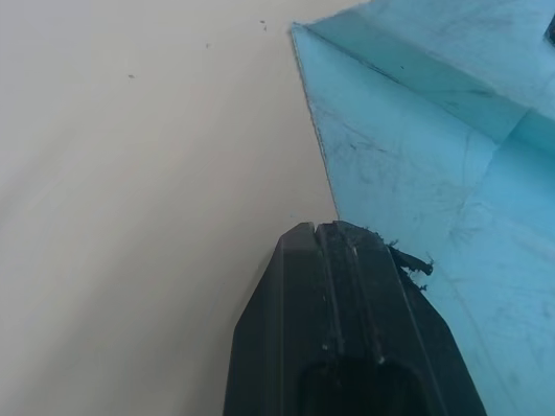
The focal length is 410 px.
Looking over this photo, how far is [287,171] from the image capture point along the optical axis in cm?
10.1

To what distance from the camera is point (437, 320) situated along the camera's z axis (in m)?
0.066

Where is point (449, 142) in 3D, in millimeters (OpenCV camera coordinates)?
(45, -17, 106)

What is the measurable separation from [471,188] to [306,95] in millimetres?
49

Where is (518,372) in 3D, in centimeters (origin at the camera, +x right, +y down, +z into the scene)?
(5.2, 3.5, 8.6)

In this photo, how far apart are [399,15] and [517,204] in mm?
58

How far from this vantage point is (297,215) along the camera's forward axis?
0.097 meters

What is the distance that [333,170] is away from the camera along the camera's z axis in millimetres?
101

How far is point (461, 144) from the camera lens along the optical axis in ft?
0.348

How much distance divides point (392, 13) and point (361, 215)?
57 millimetres

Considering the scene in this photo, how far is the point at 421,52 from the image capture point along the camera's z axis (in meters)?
0.103

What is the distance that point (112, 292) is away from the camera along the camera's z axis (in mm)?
88

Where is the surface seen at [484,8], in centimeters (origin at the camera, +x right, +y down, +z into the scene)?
(5.4, -5.2, 10.4)

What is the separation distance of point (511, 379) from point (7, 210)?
4.57 inches

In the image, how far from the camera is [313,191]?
9.9 cm

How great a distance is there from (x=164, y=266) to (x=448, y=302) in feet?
0.208

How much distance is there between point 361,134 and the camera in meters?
0.105

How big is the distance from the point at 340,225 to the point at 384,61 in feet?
0.175
